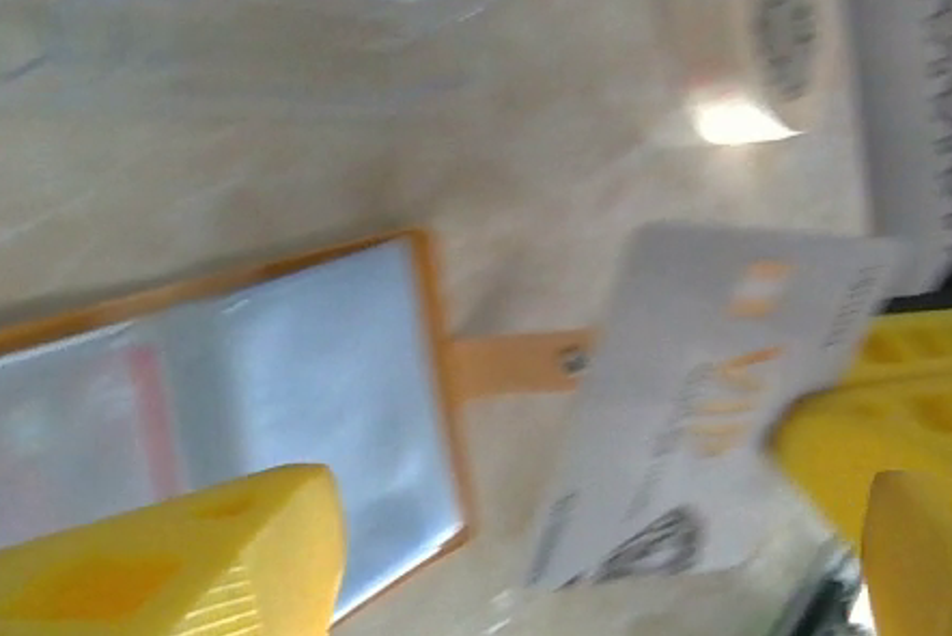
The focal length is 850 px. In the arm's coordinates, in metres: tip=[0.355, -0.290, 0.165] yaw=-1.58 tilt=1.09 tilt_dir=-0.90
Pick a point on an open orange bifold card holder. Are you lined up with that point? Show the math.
Open orange bifold card holder: at (179, 402)
Spot straight below the gripper: (37, 419)
Error right in the image ≈ 0.029 m
Error up in the image ≈ 0.001 m
Image right, in the arm's axes = (cos(yaw), sin(yaw)) = (cos(-1.58), sin(-1.58)) = (-0.009, -1.000)
Image up, in the arm's axes = (-sin(yaw), cos(yaw)) = (1.000, -0.009)
Move = error right × image right + error up × image up = 0.029 × (-0.009, -1.000) + 0.001 × (1.000, -0.009) = (0.001, -0.029) m
New position = tip + move = (0.355, -0.290) + (0.001, -0.029) = (0.356, -0.319) m
Length of the move = √(0.001² + (-0.029)²) = 0.029 m
Lined up (within 0.02 m)? 0.029 ≥ 0.02, so no
